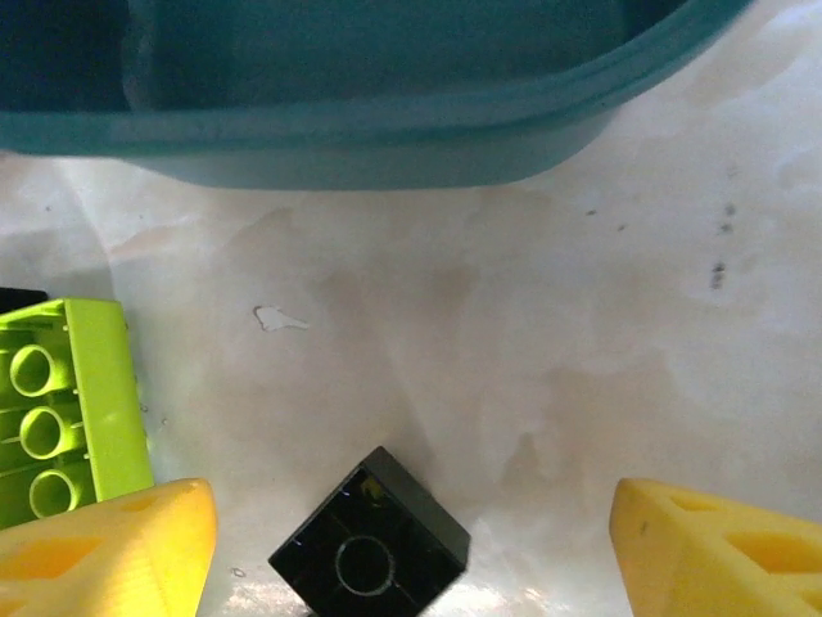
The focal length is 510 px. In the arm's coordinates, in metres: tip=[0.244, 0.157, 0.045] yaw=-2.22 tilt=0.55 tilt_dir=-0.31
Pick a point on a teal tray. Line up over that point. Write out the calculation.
Teal tray: pixel (387, 116)
Where the gripper would land: (441, 461)
Error right in the image: about 0.002 m
Error up in the image: about 0.060 m
Image right, in the arm's axes = (cos(yaw), sin(yaw)) = (cos(-2.22), sin(-2.22)) = (-0.605, -0.797)
Image up, in the arm's axes = (-sin(yaw), cos(yaw)) = (0.797, -0.605)
Move = error right * image right + error up * image up = 0.002 * (-0.605, -0.797) + 0.060 * (0.797, -0.605) = (0.047, -0.038) m
Goal = tip + move = (0.244, 0.157) + (0.047, -0.038) = (0.291, 0.119) m
Length of the move = sqrt(0.047^2 + (-0.038)^2) = 0.060 m
Lined up before moving (within 0.02 m)? 0.060 >= 0.02, so no
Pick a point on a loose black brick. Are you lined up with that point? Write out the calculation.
Loose black brick: pixel (369, 557)
Where the gripper would land: (441, 461)
Error right in the image: about -0.014 m
Error up in the image: about -0.017 m
Image right, in the arm's axes = (cos(yaw), sin(yaw)) = (cos(-2.22), sin(-2.22)) = (-0.605, -0.797)
Image up, in the arm's axes = (-sin(yaw), cos(yaw)) = (0.797, -0.605)
Move = error right * image right + error up * image up = -0.014 * (-0.605, -0.797) + (-0.017) * (0.797, -0.605) = (-0.005, 0.021) m
Goal = tip + move = (0.244, 0.157) + (-0.005, 0.021) = (0.239, 0.178) m
Length of the move = sqrt((-0.005)^2 + 0.021^2) = 0.022 m
Lined up (within 0.02 m)? 0.022 >= 0.02, so no
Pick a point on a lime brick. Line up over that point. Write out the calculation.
Lime brick: pixel (64, 405)
Where the gripper would land: (441, 461)
Error right in the image: about -0.094 m
Error up in the image: about 0.014 m
Image right, in the arm's axes = (cos(yaw), sin(yaw)) = (cos(-2.22), sin(-2.22)) = (-0.605, -0.797)
Image up, in the arm's axes = (-sin(yaw), cos(yaw)) = (0.797, -0.605)
Move = error right * image right + error up * image up = -0.094 * (-0.605, -0.797) + 0.014 * (0.797, -0.605) = (0.068, 0.066) m
Goal = tip + move = (0.244, 0.157) + (0.068, 0.066) = (0.312, 0.223) m
Length of the move = sqrt(0.068^2 + 0.066^2) = 0.095 m
Lined up before moving (within 0.02 m)? 0.095 >= 0.02, so no
